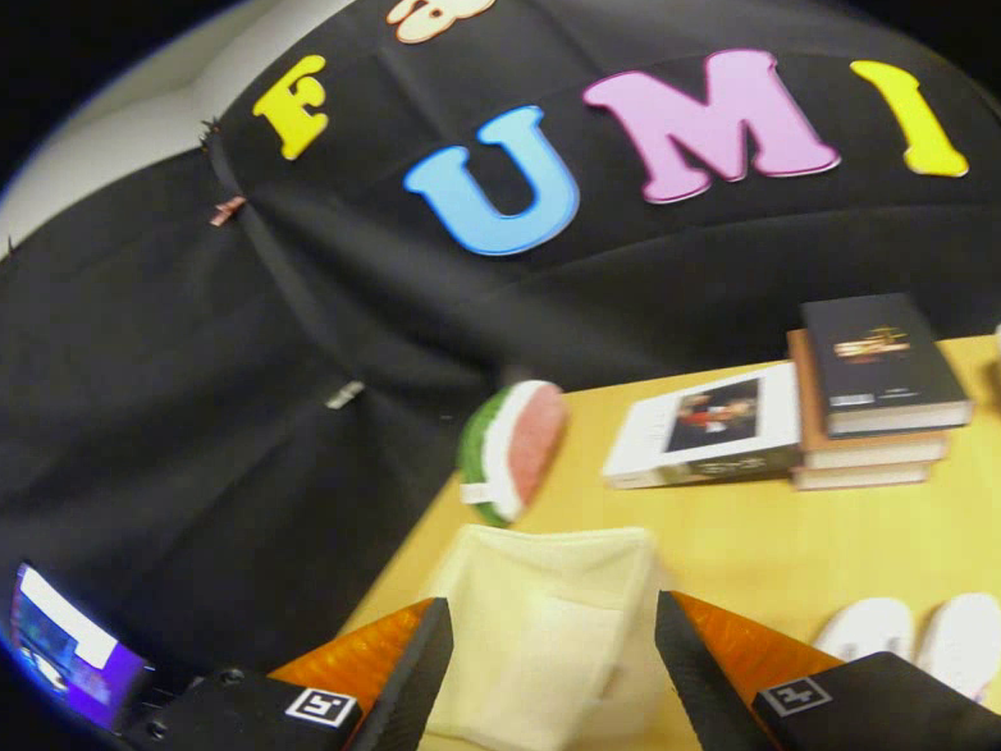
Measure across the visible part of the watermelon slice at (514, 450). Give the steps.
Real size ≈ 14.4 cm
Opposite edges: (466, 426), (549, 467)
Size in the image = √((549 − 466)² + (467 − 426)²) = 93 px
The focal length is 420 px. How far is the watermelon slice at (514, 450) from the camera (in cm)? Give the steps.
Distance from the camera = focal length × real size / size in the image = 420 × 14.4 / 93 = 65.0 cm
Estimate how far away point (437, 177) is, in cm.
64.4
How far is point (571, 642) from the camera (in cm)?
38.5
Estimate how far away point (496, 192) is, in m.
0.646
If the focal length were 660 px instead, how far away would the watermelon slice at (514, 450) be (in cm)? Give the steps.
Distance from the camera = focal length × real size / size in the image = 660 × 14.4 / 93 = 102.2 cm
